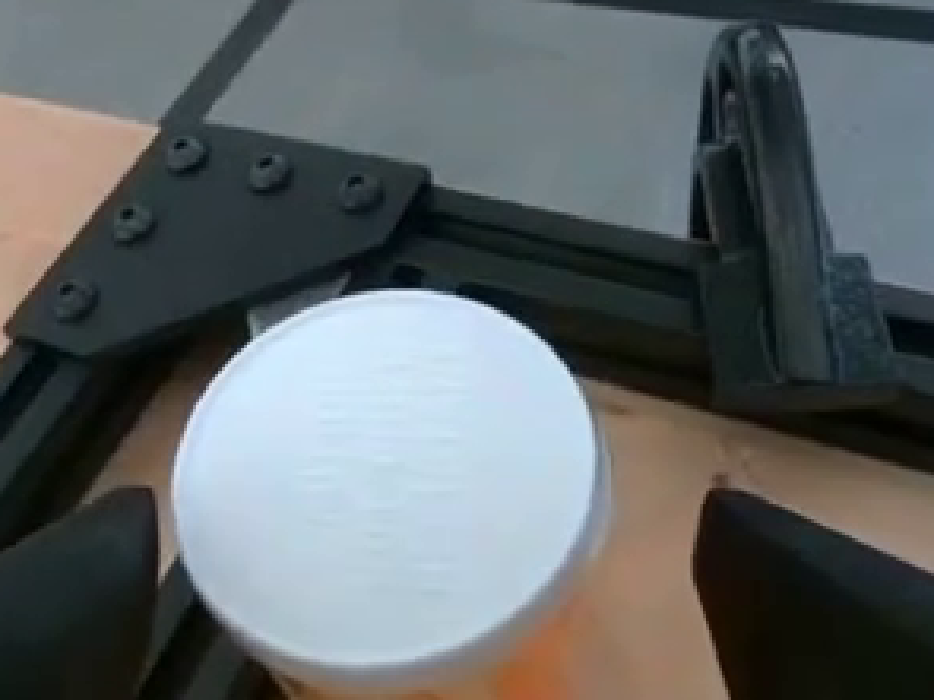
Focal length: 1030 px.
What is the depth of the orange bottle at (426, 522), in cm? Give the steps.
Actual span ~ 4.3 cm
Edge pixels: (281, 676), (569, 373)
Span in the image = sqrt((569 - 281)**2 + (676 - 373)**2) = 418 px
Distance from the camera = focal length * actual span / span in the image = 1030 * 4.3 / 418 = 10.6 cm
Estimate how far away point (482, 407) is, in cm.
11.0
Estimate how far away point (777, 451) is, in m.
0.172
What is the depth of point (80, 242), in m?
0.204
